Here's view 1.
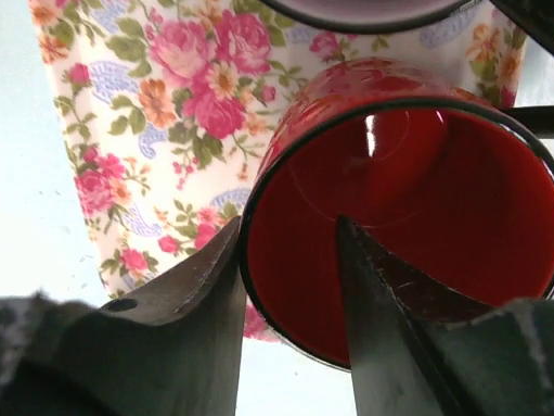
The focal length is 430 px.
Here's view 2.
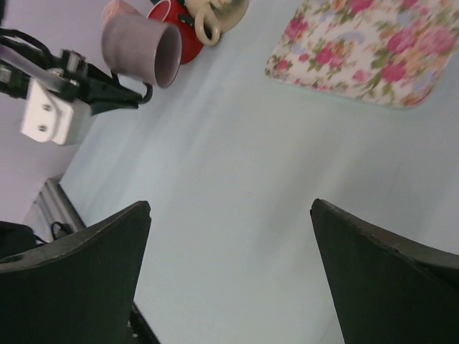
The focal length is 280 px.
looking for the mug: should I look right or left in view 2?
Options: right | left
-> left
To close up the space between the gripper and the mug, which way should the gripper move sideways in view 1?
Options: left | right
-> right
